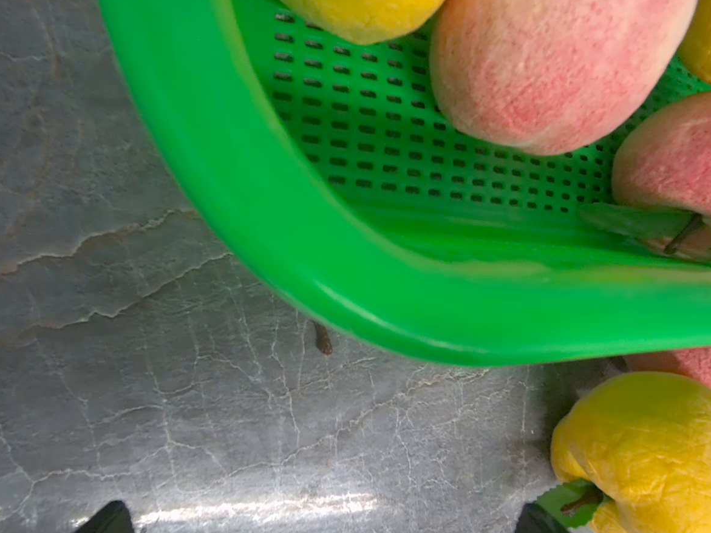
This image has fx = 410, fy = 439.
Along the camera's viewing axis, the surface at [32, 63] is 11.7 cm out.
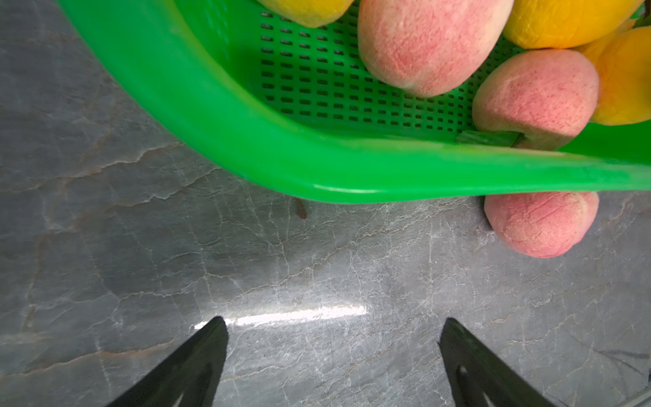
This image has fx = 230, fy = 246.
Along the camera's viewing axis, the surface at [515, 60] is 16.9 cm out.
